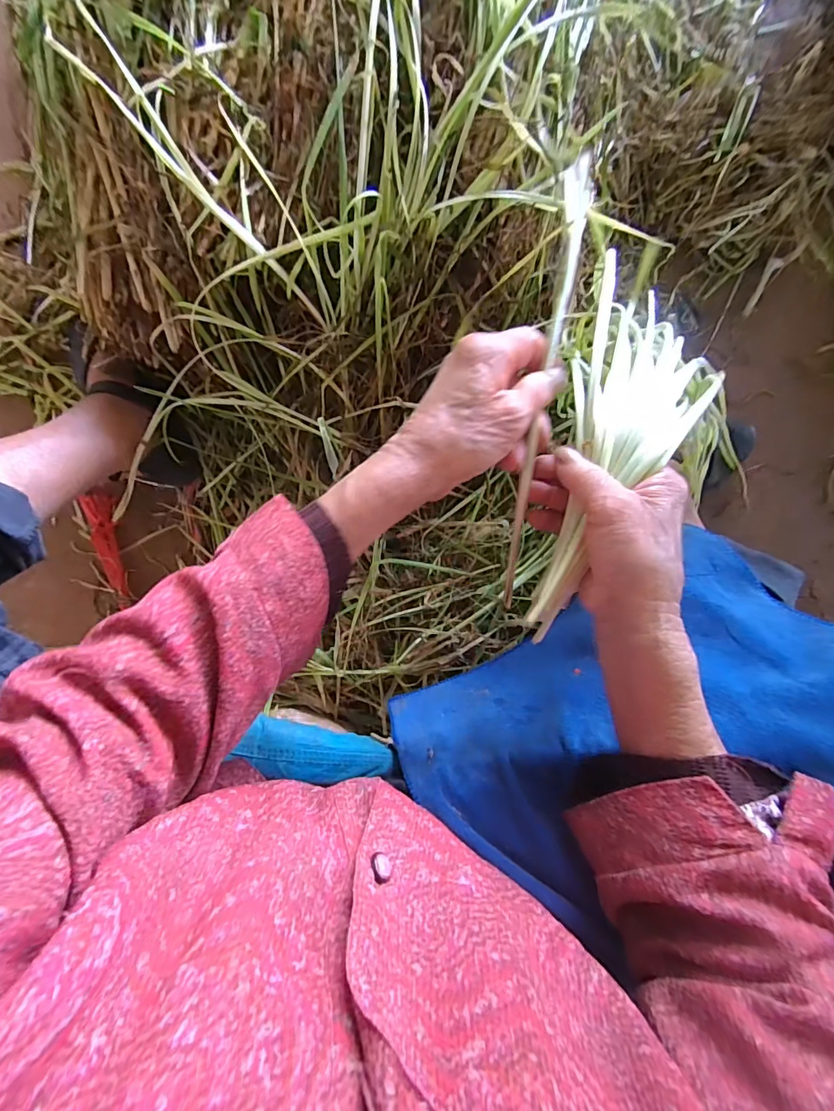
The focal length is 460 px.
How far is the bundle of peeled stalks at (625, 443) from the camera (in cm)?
27.8
